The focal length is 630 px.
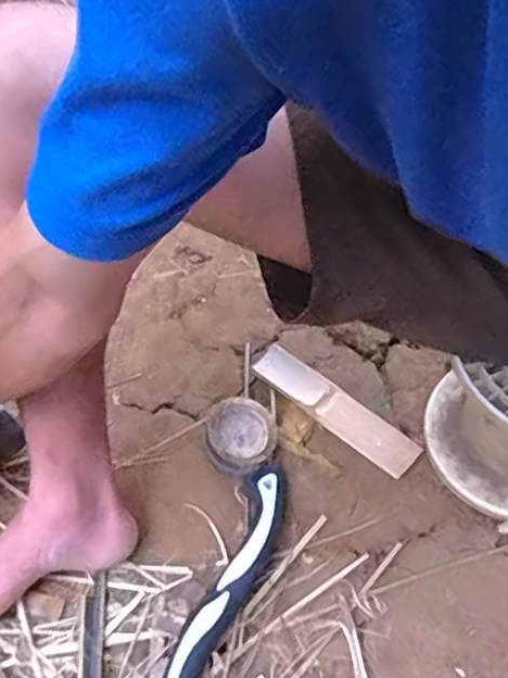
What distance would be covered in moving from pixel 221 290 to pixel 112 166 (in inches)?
22.70

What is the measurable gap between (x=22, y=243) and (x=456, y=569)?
538mm

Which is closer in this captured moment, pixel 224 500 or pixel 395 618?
pixel 395 618

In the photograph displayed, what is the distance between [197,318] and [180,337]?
3.6cm

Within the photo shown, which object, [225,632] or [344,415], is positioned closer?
[225,632]

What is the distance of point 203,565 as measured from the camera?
0.658m

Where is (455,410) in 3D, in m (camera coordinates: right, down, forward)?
(0.225, 0.081, 0.720)

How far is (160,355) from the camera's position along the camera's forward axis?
2.607 ft

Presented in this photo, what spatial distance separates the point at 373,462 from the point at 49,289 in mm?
464

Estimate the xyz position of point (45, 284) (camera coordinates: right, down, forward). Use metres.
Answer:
(-0.115, -0.030, 0.344)

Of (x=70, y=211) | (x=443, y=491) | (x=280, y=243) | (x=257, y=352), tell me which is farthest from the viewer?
(x=257, y=352)

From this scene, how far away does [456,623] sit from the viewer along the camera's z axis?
2.037ft

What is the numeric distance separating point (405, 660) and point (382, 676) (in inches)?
1.09

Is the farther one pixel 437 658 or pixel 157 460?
pixel 157 460

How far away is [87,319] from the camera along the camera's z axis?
361mm

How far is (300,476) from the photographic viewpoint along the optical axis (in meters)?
0.703

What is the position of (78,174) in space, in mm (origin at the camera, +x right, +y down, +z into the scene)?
(-77, -72, 277)

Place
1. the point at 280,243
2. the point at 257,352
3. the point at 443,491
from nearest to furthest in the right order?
1. the point at 280,243
2. the point at 443,491
3. the point at 257,352

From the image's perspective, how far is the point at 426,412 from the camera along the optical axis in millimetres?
731

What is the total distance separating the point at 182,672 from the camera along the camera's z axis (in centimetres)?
55.5

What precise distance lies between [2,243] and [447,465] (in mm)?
523

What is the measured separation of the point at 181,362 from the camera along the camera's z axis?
0.791 m

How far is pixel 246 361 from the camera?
0.788 m
